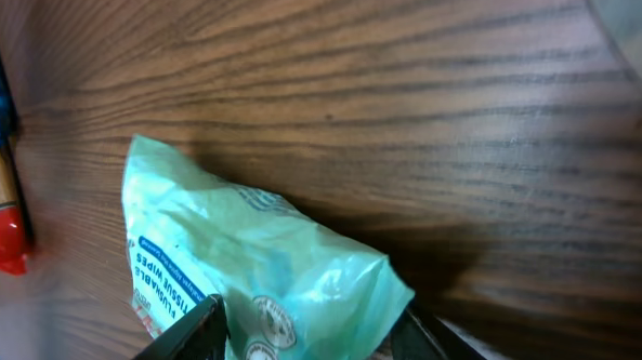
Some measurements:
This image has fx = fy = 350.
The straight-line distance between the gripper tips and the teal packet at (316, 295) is 1 cm.
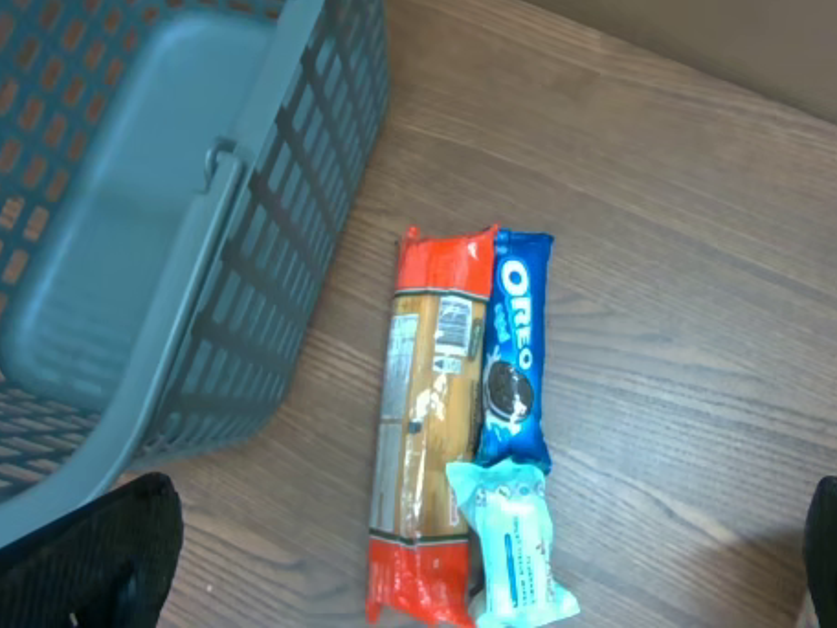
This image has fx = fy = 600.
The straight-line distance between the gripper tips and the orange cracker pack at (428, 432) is 34 cm.
